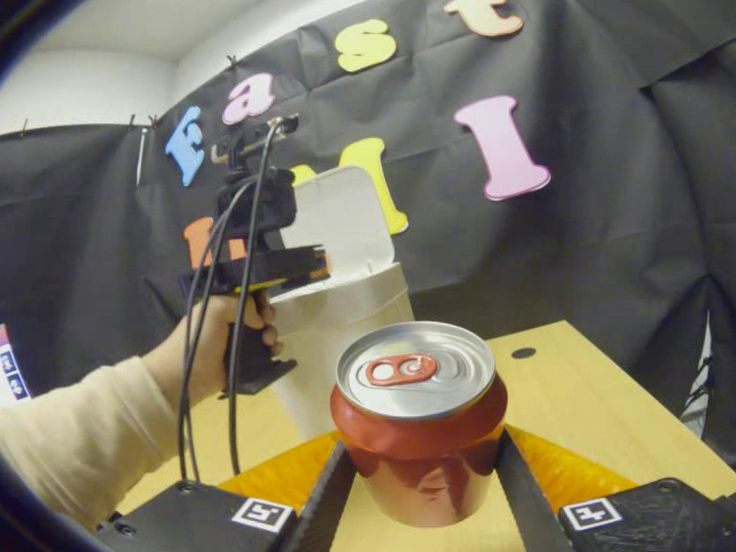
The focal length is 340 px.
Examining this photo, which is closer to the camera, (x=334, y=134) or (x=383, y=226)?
(x=383, y=226)

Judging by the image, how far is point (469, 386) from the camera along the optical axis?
0.300 feet

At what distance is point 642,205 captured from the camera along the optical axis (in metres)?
0.552

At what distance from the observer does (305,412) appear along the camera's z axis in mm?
397

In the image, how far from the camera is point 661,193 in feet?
1.700

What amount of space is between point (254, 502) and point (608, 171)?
33.93 inches

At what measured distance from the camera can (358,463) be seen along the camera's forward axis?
0.346 ft

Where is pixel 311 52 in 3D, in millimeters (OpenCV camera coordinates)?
(-250, -885, 892)

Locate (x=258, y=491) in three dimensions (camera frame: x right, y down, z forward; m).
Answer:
(-0.039, 0.075, 0.078)

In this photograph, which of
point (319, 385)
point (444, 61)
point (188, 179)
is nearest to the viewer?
point (319, 385)

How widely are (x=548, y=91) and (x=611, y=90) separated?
17.9 cm

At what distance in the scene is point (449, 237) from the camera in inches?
30.03

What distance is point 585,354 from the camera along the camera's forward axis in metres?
0.498

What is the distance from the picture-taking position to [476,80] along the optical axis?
0.688 m

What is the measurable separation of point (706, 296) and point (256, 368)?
0.941m

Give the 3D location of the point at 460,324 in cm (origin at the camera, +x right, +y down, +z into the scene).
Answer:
(22.9, 13.9, 79.0)

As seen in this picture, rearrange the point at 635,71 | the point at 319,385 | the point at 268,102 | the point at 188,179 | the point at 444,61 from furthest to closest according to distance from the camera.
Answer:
the point at 188,179 → the point at 268,102 → the point at 444,61 → the point at 635,71 → the point at 319,385

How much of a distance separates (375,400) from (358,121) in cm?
92.7

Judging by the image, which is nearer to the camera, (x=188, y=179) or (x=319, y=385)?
(x=319, y=385)

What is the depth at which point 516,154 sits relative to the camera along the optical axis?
0.657 m

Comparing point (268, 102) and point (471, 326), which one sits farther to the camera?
point (268, 102)

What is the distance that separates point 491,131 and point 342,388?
2.560 ft

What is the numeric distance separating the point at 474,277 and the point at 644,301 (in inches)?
17.37
